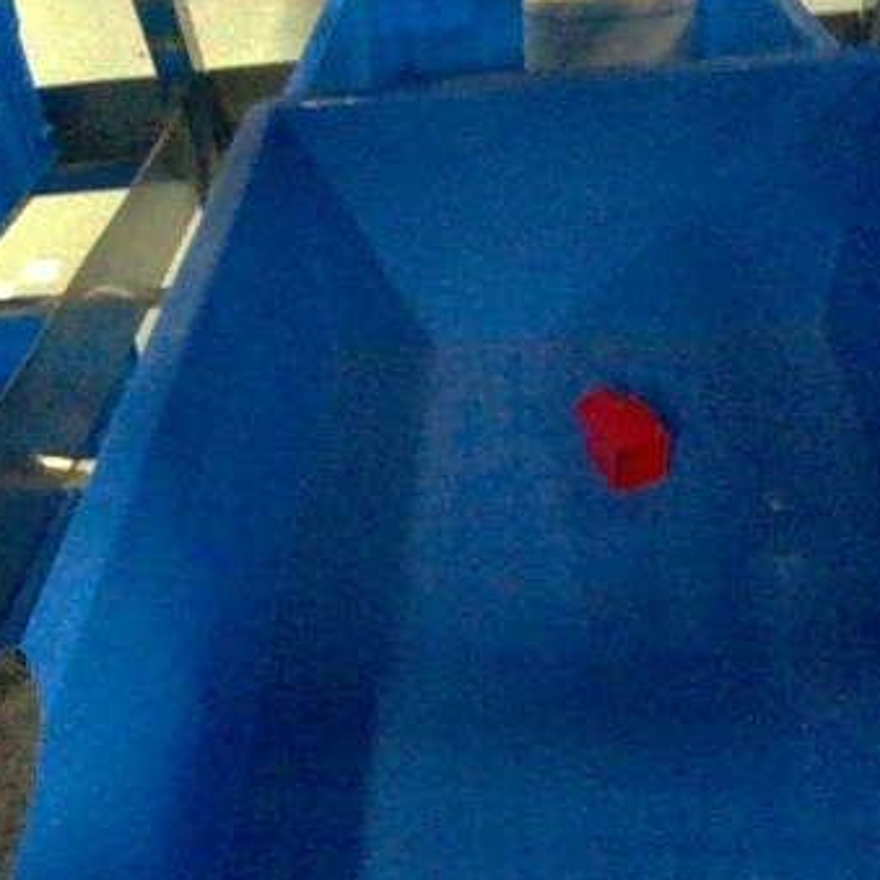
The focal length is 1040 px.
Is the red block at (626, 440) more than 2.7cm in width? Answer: yes
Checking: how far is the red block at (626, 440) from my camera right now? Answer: 22.1in
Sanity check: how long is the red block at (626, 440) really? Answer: 2.4in
